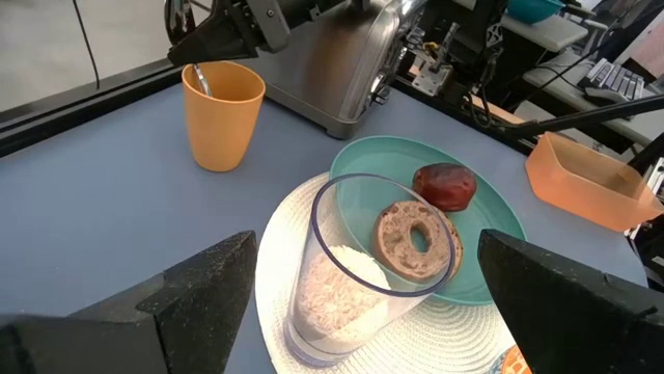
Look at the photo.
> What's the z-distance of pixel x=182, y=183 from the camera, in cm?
36.0
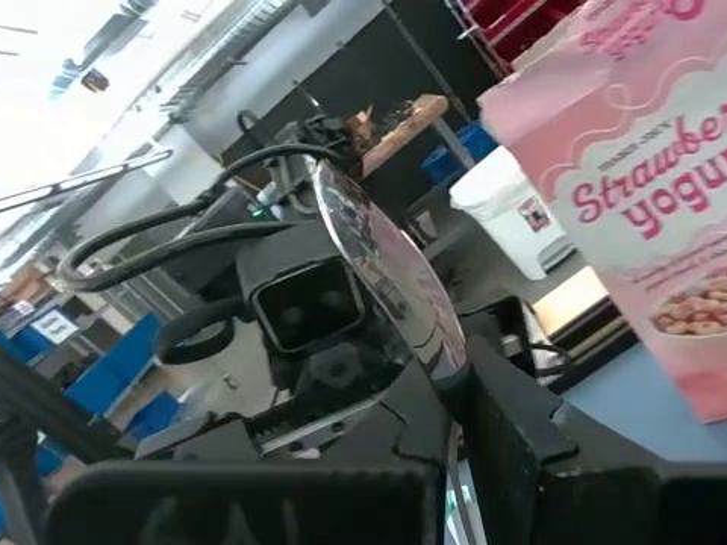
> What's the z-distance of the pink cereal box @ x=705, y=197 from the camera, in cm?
27.0
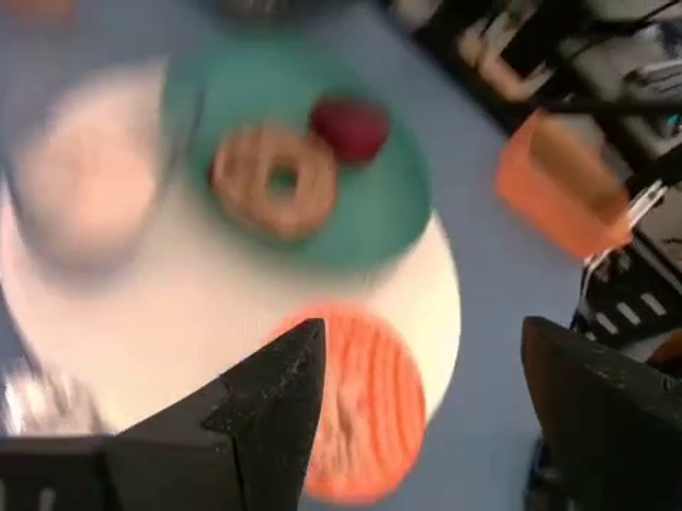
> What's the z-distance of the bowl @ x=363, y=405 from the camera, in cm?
30.0
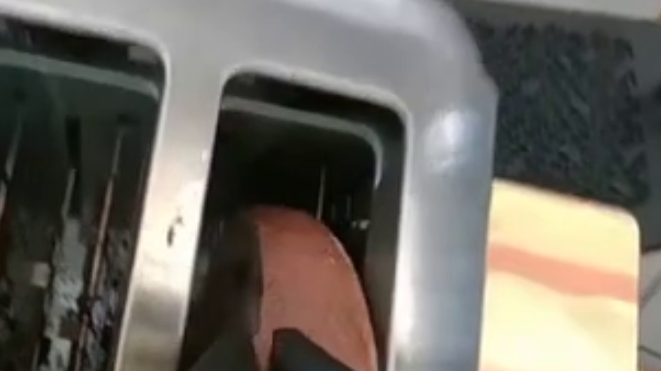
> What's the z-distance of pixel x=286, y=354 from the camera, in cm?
9.3
